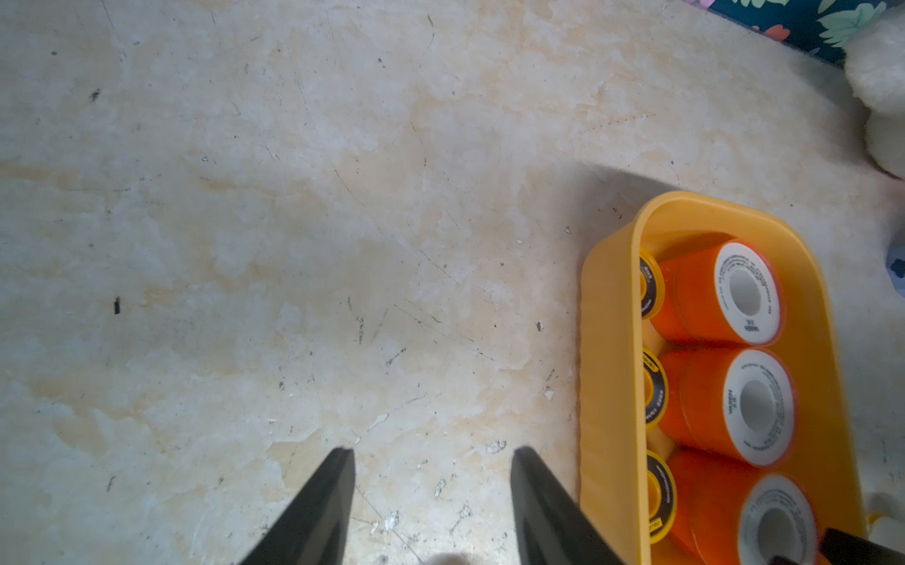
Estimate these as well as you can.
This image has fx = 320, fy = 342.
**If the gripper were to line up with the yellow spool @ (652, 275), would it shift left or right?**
right

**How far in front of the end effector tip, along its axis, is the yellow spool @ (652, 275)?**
14.2 cm

